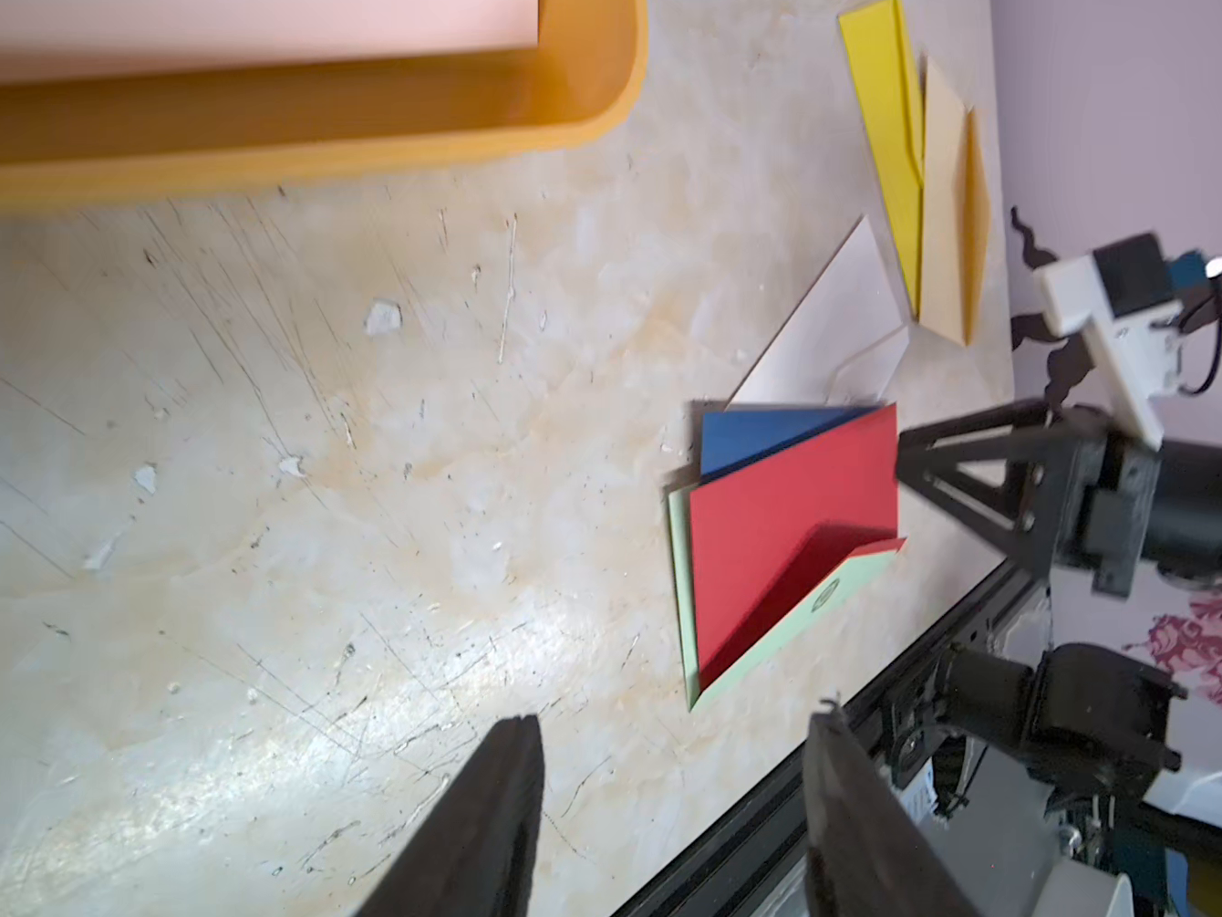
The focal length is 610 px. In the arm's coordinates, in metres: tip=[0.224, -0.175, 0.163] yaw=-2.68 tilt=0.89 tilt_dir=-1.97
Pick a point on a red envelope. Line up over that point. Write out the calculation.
Red envelope: at (802, 511)
Spot straight below the gripper: (348, 588)
Offset right in the picture ≈ 0.258 m
Offset up in the picture ≈ 0.008 m
Picture right, in the arm's axes = (cos(yaw), sin(yaw)) = (cos(-2.68), sin(-2.68)) = (-0.895, -0.445)
Picture up, in the arm's axes = (-sin(yaw), cos(yaw)) = (0.445, -0.895)
Move = offset right × picture right + offset up × picture up = 0.258 × (-0.895, -0.445) + 0.008 × (0.445, -0.895) = (-0.227, -0.122) m
Target = tip + move = (0.224, -0.175) + (-0.227, -0.122) = (-0.003, -0.297) m
Length of the move = √((-0.227)² + (-0.122)²) = 0.258 m
Lined up to begin with (within 0.02 m)? 0.258 ≥ 0.02, so no
